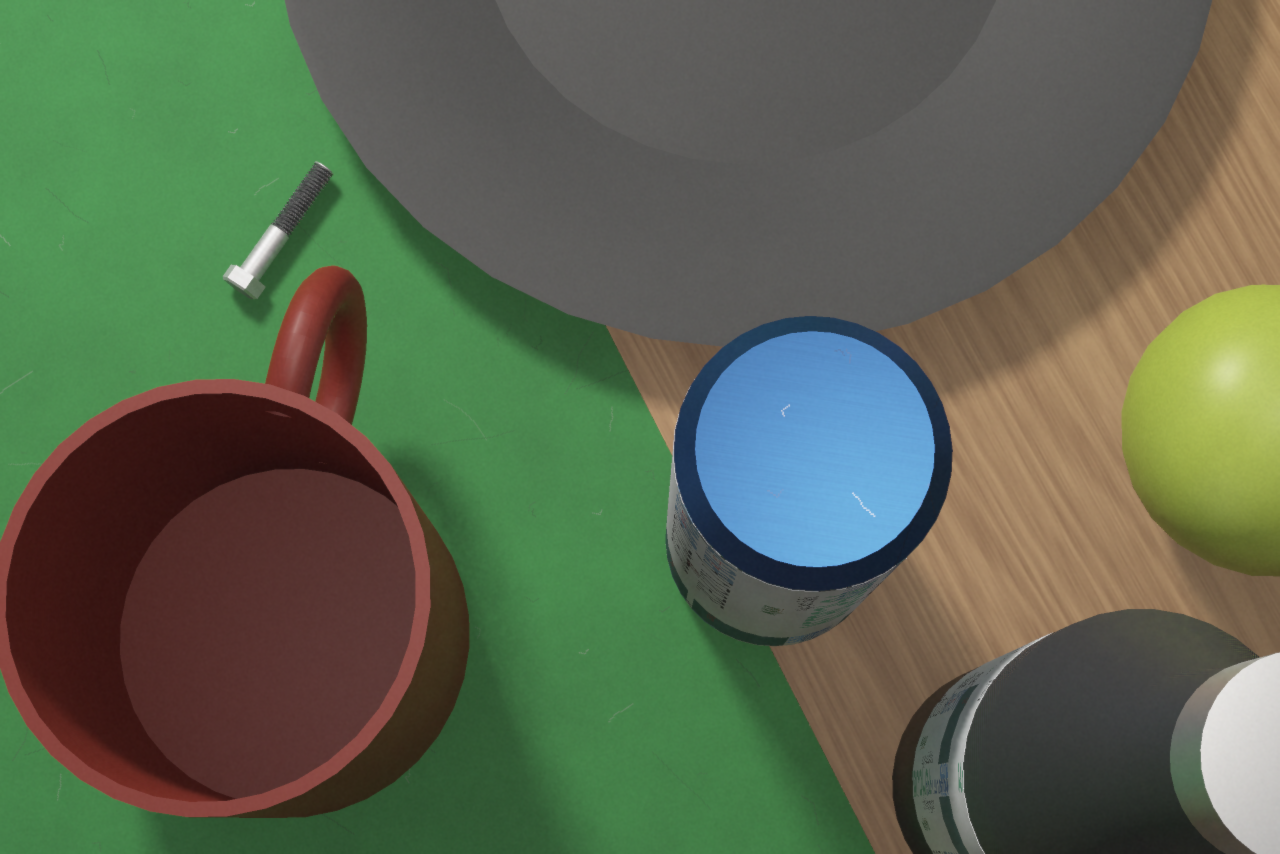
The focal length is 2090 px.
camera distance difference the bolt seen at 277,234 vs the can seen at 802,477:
14.1 centimeters
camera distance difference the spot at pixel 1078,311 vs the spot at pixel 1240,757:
24.9 centimeters
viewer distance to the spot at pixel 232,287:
53.8 centimeters
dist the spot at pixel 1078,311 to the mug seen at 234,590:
22.5 centimeters
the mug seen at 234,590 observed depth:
51.9 centimeters
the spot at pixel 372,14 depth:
53.6 centimeters
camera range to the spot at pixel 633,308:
51.8 centimeters
